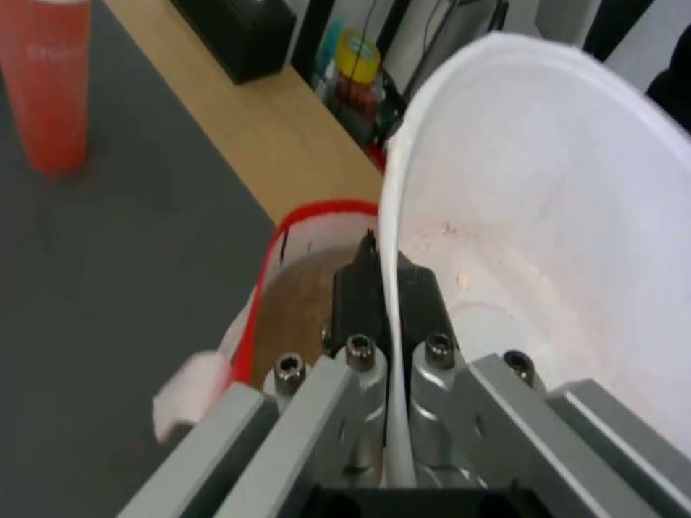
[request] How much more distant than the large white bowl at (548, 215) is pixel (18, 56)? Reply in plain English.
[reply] In this image, pixel (18, 56) is behind the large white bowl at (548, 215) by roughly 5.0 inches.
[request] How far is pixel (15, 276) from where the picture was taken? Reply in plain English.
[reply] The distance from the camera to pixel (15, 276) is 13.6 inches.
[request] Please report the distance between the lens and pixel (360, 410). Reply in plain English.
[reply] The camera is separated from pixel (360, 410) by 3.4 inches.
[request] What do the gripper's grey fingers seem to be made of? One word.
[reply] Metal
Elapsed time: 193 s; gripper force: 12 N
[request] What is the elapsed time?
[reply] The elapsed time is 193 seconds.
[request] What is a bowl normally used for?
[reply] Holding or mixing food
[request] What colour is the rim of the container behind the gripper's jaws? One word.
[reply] Red
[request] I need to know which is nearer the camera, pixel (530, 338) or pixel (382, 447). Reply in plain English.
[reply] Between pixel (530, 338) and pixel (382, 447), the one more in the foreground is pixel (382, 447).
